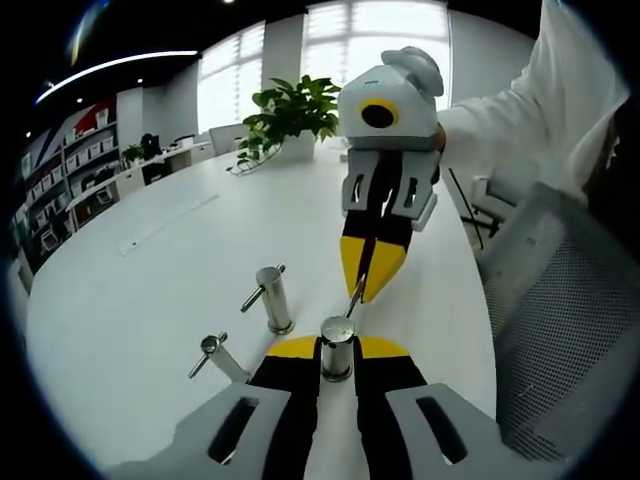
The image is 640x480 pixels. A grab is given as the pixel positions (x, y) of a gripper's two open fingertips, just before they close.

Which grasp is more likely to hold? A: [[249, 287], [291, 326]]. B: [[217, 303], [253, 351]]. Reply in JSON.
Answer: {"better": "A", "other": "blocked"}

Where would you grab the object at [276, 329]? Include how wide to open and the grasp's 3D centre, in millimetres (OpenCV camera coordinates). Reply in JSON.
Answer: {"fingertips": [[253, 283], [303, 320]], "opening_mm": 64, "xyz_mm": [-49, 48, 168]}

